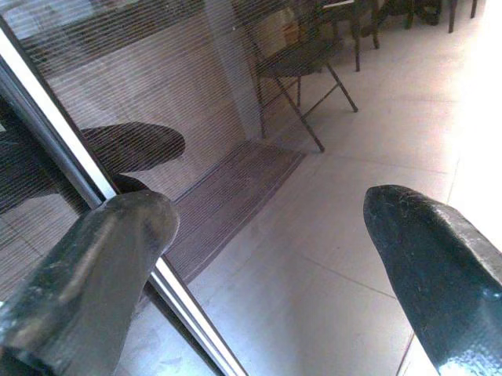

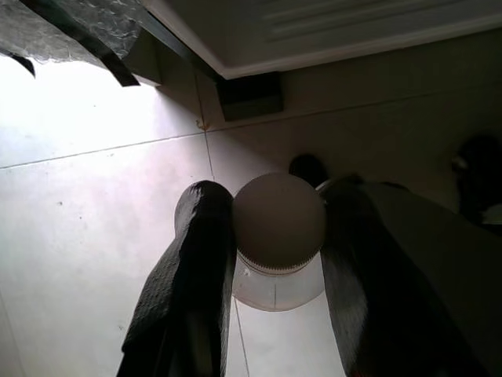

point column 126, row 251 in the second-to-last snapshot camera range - 7 centimetres
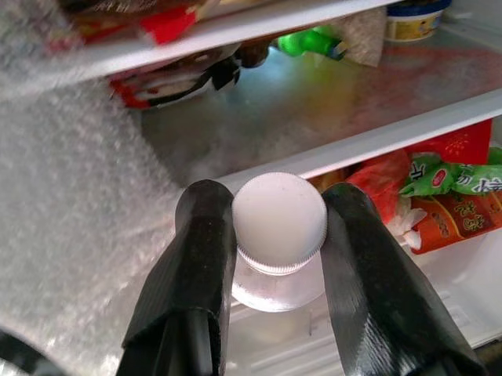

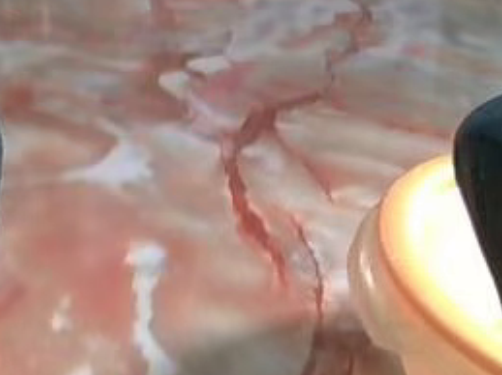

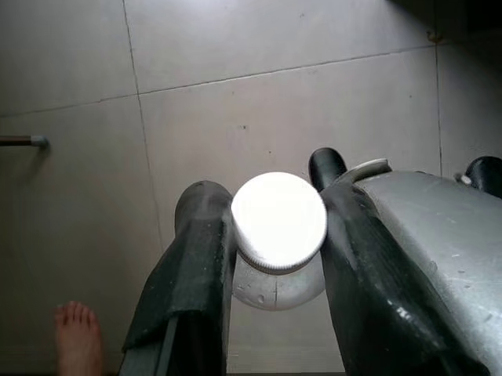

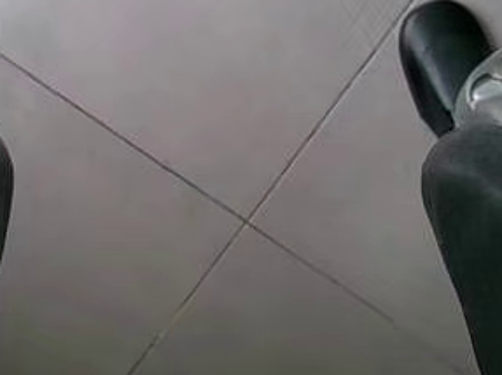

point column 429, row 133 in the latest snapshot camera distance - 64 centimetres
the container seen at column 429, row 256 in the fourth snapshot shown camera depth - 21 centimetres
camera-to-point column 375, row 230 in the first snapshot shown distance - 9 centimetres
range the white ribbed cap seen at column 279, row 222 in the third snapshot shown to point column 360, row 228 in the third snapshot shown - 2 centimetres
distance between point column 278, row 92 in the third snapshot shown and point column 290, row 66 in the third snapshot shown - 7 centimetres
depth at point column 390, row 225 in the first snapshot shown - 8 centimetres
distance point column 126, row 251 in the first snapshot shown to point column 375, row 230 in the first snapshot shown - 7 centimetres
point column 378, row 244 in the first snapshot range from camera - 9 centimetres
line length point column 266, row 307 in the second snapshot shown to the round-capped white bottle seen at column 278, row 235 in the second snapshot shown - 5 centimetres
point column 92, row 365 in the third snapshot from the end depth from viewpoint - 24 centimetres
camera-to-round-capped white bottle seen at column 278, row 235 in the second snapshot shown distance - 9 centimetres
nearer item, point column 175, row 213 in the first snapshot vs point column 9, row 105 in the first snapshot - Point column 9, row 105 in the first snapshot
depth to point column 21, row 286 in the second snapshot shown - 77 centimetres
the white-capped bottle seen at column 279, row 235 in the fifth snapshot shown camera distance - 9 centimetres
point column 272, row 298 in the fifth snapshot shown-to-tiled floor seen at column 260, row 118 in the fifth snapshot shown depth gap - 53 centimetres
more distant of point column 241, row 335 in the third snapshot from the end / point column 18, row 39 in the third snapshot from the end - Point column 18, row 39 in the third snapshot from the end
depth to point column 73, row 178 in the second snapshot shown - 69 centimetres
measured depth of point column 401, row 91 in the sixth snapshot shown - 63 centimetres
